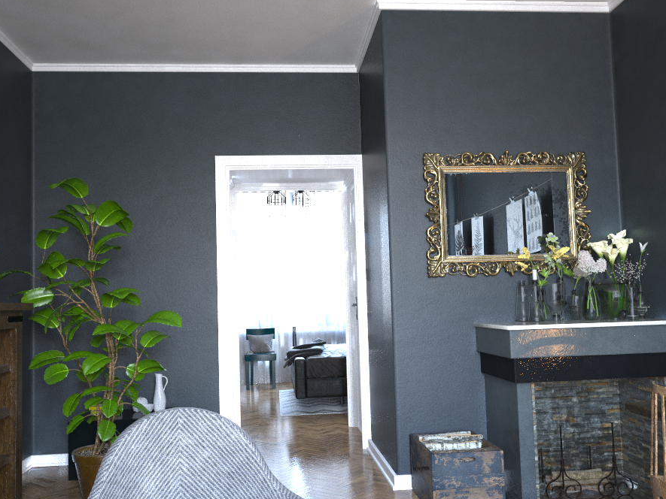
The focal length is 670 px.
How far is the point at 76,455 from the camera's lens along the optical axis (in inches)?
148

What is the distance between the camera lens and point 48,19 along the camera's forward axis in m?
4.34

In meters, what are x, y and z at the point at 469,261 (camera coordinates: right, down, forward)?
(0.84, 0.08, 4.08)

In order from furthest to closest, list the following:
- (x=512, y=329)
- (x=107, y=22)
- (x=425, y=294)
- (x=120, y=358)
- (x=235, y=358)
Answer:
(x=235, y=358) > (x=120, y=358) > (x=107, y=22) > (x=425, y=294) > (x=512, y=329)

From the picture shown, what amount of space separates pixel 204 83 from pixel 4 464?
3.06 m

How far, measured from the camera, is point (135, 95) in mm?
5163

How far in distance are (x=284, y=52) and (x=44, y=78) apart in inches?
72.5

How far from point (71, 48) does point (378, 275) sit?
2.73 metres

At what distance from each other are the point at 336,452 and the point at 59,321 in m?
2.20

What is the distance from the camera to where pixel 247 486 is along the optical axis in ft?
6.41

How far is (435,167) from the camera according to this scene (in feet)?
13.5

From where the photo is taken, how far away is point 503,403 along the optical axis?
12.3ft

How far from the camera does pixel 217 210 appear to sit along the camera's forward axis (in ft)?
16.8

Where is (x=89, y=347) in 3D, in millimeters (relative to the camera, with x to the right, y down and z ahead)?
(-1814, 731, 4977)

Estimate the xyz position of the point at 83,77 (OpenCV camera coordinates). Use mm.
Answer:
(-1904, -1314, 5141)

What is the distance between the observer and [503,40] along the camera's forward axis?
426 centimetres

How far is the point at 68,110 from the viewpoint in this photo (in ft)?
16.8

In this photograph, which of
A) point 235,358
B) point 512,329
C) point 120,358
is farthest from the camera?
point 235,358

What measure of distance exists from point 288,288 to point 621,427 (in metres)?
6.14

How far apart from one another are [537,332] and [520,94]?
1.61 meters

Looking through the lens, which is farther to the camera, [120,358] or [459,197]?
[120,358]

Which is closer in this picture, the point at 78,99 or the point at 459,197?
the point at 459,197

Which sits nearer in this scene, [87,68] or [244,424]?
[87,68]
